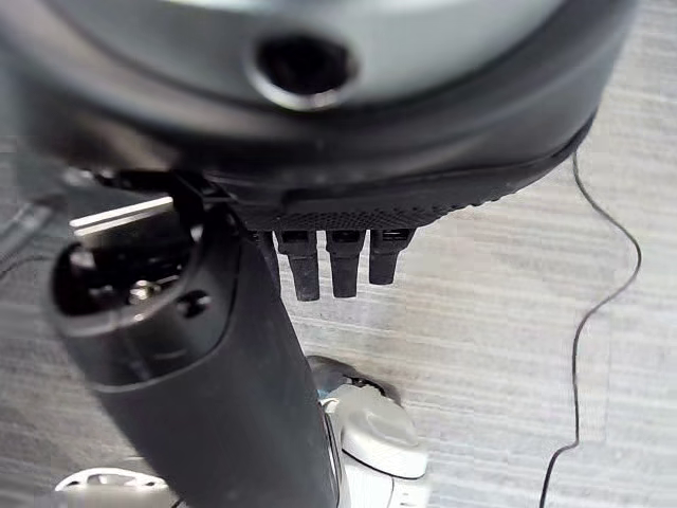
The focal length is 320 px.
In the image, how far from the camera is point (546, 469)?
0.594m

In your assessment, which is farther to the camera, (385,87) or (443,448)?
(443,448)

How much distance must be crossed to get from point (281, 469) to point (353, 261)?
0.089 meters

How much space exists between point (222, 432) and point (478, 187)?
0.073 meters

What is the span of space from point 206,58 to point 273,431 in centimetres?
7.4

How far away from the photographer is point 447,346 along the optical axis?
633 mm

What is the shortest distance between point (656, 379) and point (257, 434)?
81.6 cm

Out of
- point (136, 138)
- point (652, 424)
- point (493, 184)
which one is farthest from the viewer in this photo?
point (652, 424)

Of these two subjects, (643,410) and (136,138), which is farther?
(643,410)

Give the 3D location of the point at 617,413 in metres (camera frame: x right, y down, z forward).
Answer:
(0.519, 0.275, 0.590)

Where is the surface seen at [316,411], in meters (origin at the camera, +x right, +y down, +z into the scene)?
(-0.007, 0.048, 0.106)

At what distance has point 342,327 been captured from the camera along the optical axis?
2.171 ft

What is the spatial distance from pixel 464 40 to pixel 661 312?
817 mm

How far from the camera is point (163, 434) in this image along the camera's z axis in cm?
5.3

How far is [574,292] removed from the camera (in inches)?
24.28

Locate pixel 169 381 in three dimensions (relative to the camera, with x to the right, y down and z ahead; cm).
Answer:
(-2.6, 1.8, 4.9)

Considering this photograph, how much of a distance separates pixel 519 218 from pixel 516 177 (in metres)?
0.664

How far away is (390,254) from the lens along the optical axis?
143mm

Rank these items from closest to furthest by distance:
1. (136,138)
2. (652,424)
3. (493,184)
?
(136,138) → (493,184) → (652,424)

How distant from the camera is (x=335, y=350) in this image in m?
0.659

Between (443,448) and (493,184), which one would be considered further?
(443,448)

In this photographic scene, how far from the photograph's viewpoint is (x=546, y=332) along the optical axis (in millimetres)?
615

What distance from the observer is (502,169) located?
65mm
